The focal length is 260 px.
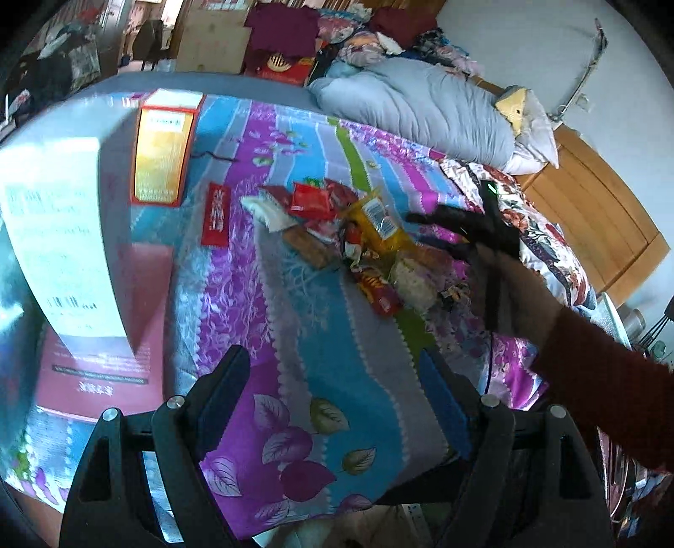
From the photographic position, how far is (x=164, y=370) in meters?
0.171

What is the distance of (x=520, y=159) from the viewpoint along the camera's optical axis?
0.828 meters

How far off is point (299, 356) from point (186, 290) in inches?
5.06

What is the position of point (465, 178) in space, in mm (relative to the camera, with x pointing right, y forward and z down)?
(459, 787, -362)

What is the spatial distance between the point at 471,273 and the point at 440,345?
10.9 centimetres

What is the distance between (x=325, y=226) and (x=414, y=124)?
0.758 metres

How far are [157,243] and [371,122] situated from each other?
2.817 feet

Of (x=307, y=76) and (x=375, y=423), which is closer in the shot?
(x=375, y=423)

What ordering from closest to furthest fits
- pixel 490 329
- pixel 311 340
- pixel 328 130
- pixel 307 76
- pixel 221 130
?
pixel 311 340 → pixel 490 329 → pixel 221 130 → pixel 328 130 → pixel 307 76

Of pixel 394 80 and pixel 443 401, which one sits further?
pixel 394 80

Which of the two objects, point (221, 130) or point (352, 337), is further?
point (221, 130)

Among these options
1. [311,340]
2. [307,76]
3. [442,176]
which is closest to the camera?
[311,340]

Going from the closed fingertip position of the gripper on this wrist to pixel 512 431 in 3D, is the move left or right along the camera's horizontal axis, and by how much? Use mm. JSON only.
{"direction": "right", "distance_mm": 50}

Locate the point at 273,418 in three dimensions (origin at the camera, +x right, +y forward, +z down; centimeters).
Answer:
(-5.1, 18.6, 11.2)

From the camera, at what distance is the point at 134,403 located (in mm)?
129

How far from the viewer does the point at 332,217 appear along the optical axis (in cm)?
36.5

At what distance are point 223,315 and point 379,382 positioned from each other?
16.8 centimetres

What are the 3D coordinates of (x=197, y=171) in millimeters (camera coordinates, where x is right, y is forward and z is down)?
(-217, 339, -172)

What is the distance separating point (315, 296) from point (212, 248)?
0.426ft

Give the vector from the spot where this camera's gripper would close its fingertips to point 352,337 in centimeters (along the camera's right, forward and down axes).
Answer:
(1.8, 14.4, 2.6)

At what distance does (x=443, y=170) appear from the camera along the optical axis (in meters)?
0.821

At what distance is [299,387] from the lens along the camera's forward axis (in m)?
0.215

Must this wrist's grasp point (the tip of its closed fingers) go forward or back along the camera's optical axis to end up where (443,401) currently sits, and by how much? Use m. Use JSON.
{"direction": "back", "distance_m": 0.051}

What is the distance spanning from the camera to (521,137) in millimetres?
793

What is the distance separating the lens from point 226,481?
138mm

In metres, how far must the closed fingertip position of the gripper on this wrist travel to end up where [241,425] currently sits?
0.114

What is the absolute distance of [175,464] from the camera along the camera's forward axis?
4.2cm
